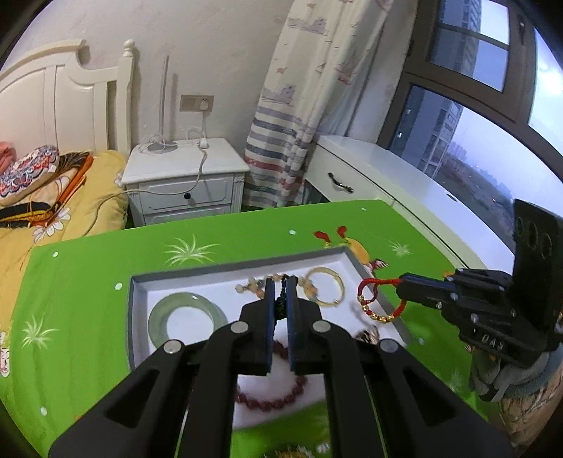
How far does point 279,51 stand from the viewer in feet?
2.33

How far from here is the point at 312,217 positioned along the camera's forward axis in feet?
1.34

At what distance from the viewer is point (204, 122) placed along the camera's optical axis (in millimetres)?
1005

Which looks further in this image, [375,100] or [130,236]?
[375,100]

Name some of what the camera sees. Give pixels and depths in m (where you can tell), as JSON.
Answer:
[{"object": "shallow white tray", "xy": [197, 278], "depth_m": 0.233}, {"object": "thin gold bangle", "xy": [325, 285]}, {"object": "white nightstand", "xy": [183, 183], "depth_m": 0.768}, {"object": "pale green jade bangle", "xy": [187, 317]}, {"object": "dark red bead bracelet", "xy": [277, 404]}, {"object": "red cord bracelet", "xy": [378, 299]}]

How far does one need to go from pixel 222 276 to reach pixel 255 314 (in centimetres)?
16.2

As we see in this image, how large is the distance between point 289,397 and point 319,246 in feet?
0.77

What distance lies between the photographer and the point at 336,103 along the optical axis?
0.69 metres

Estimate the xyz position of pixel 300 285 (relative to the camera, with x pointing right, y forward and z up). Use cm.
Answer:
(2.5, 27.2, -6.9)

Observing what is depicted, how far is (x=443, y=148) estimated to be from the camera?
0.72 metres

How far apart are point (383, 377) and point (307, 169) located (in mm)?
856

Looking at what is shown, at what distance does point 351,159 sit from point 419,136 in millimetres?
500

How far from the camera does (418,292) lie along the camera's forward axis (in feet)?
0.46

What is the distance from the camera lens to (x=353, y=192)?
26.31 inches

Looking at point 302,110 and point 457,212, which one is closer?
point 457,212

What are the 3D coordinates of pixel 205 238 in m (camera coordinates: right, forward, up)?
(-0.111, 0.305, -0.010)

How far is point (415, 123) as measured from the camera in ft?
2.61

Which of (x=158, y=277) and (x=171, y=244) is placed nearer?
(x=158, y=277)
